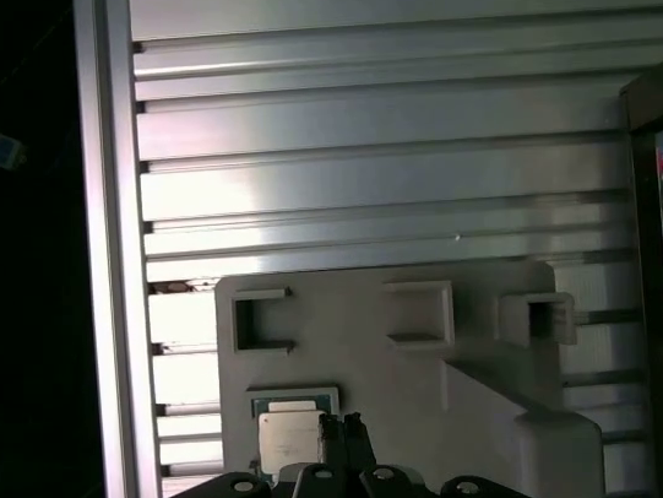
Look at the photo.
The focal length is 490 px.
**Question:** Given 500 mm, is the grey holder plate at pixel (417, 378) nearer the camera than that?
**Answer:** yes

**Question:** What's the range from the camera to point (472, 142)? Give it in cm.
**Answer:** approx. 32.4 cm

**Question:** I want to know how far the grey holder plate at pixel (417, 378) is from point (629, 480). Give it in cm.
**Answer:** approx. 15.5 cm

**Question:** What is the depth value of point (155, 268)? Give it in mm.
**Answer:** approx. 313 mm

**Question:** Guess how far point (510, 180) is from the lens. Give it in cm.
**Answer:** approx. 32.2 cm

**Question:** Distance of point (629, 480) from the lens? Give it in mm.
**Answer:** approx. 311 mm

